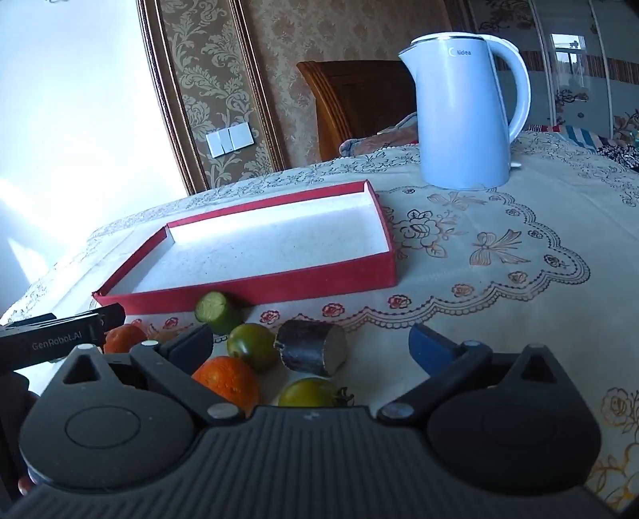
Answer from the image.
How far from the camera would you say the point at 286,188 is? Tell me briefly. From the lens, the point at 286,188 is about 548 millimeters away.
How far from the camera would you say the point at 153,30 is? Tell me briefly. From the lens, the point at 153,30 is about 694 millimeters away.
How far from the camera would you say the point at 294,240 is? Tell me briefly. From the lens, the point at 294,240 is about 343 millimeters away.
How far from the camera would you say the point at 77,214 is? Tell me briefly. From the lens, the point at 77,214 is about 794 millimeters away.
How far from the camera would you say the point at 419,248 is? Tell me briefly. From the lens, the point at 419,248 is about 276 millimeters away.
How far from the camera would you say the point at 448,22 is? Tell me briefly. From the lens, the point at 448,22 is about 1836 millimeters away.
